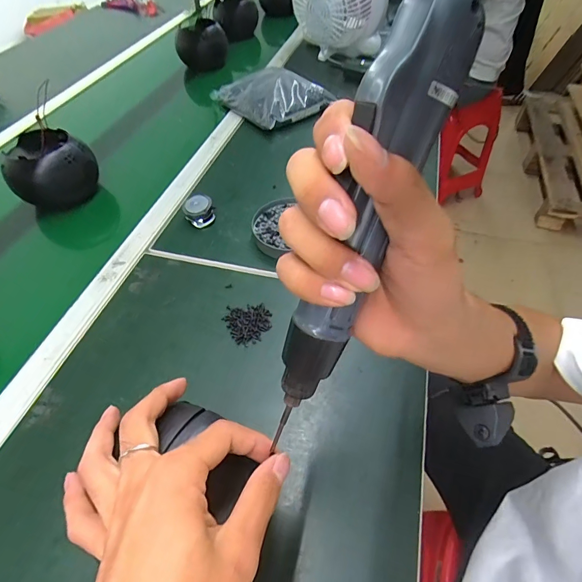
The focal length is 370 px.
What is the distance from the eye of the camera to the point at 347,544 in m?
0.30

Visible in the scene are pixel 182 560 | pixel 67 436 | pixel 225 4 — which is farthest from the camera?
pixel 225 4

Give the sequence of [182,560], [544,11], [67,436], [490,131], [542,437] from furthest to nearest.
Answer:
1. [544,11]
2. [490,131]
3. [542,437]
4. [67,436]
5. [182,560]

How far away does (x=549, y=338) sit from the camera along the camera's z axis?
33.4 centimetres

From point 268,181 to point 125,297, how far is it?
327mm

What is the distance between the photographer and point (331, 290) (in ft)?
0.56

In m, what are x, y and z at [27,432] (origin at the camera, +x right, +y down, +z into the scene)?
(-0.264, 0.142, 0.369)

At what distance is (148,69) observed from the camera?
1090 millimetres

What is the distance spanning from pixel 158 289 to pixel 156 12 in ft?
4.85

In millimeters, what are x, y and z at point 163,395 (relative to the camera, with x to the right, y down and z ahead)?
(-86, 70, 248)

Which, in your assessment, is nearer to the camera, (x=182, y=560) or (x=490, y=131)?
(x=182, y=560)

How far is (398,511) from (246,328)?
23.9 centimetres

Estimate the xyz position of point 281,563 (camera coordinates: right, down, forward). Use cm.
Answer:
(-0.8, 21.9, 29.6)

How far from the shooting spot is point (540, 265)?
153.8cm

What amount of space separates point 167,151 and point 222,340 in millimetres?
1127

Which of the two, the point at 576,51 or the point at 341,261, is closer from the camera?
the point at 341,261

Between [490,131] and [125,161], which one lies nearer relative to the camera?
[125,161]

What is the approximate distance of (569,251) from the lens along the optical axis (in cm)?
152.6

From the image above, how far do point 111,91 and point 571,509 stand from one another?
144.7 cm

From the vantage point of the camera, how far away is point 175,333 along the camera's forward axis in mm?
444

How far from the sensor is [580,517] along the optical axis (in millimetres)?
309

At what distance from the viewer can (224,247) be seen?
1.742ft

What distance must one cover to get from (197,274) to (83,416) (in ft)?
0.70
